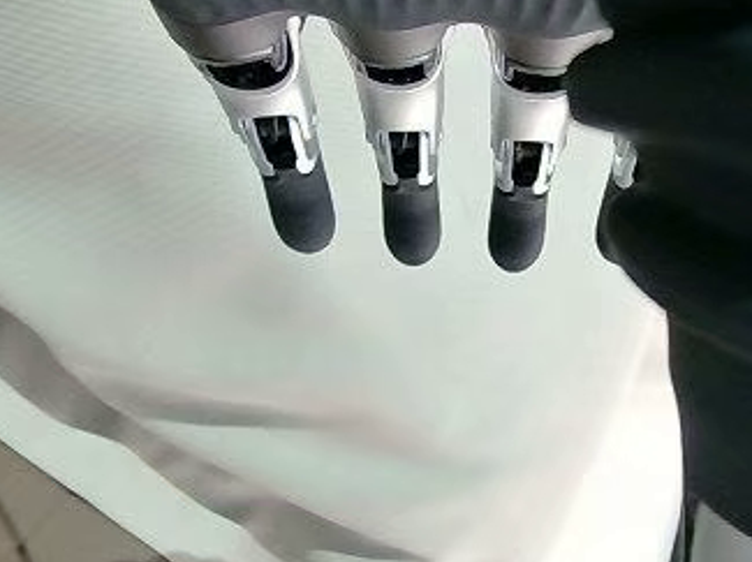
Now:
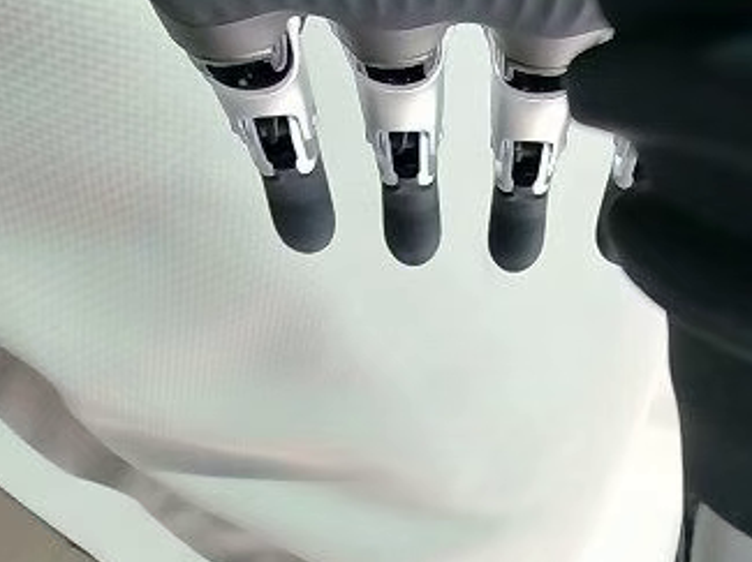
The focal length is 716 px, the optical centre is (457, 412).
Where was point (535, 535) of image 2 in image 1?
[526, 480]
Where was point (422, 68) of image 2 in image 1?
on the gripper
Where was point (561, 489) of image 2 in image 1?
[550, 434]
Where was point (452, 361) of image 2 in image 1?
[434, 307]
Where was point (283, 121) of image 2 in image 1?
on the gripper
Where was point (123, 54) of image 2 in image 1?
out of view
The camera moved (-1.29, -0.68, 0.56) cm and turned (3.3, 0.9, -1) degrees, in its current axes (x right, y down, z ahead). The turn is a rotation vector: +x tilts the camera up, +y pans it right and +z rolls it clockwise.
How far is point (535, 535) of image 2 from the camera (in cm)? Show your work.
In image 1: (526, 480)
Lens distortion: small
Corrected for the turn = (526, 480) rotated by (-3.3, -0.9, 1) degrees = (514, 523)
Disparity in x = 514 - 535 = -21 px
Pixels from centre = 514 - 457 = 57 px
Depth = (focal length · move right - pixels from centre · move ahead) / disparity = (716 · (-1.29) - 57 · 0.56) / (-21) = (-923.64 - 31.92) / (-21) = -955.56 / (-21) = 45.5 cm
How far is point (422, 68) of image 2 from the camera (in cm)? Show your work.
In image 1: it moves with the camera, so can't triangulate
Estimated depth ≈ 12.2 cm
